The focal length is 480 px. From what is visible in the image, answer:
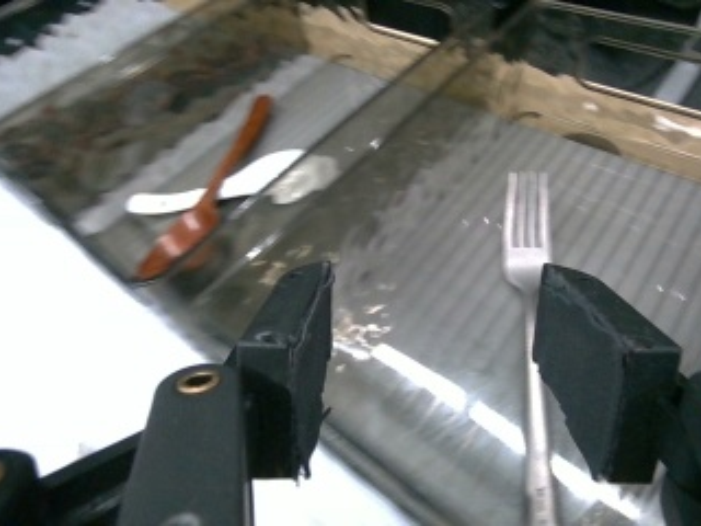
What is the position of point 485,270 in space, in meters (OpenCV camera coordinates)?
(0.072, 0.004, 0.248)

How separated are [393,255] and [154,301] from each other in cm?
12.4

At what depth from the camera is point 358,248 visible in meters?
0.24

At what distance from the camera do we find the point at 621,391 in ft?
0.22

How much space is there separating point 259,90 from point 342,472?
303mm

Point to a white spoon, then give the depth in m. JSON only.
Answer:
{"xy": [231, 185], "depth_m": 0.312}

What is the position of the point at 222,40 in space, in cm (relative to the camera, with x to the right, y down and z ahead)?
(-9.3, -16.3, 35.6)

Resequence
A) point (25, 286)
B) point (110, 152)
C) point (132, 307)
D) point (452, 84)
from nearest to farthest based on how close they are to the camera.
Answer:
1. point (452, 84)
2. point (132, 307)
3. point (25, 286)
4. point (110, 152)

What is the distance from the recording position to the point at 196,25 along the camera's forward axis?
33.8 centimetres

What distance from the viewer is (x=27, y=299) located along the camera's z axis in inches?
11.82

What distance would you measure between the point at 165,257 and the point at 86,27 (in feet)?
0.93

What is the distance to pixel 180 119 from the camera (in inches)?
14.20

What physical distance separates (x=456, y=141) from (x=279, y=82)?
18.9cm

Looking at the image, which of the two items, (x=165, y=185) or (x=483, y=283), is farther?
(x=165, y=185)

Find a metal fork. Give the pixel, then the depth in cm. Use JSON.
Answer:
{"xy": [524, 220], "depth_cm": 26.2}

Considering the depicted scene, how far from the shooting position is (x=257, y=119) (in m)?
0.35

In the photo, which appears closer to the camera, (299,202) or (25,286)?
(299,202)

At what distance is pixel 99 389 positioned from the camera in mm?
251

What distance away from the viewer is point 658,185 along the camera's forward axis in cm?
26.4

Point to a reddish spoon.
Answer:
(200, 220)
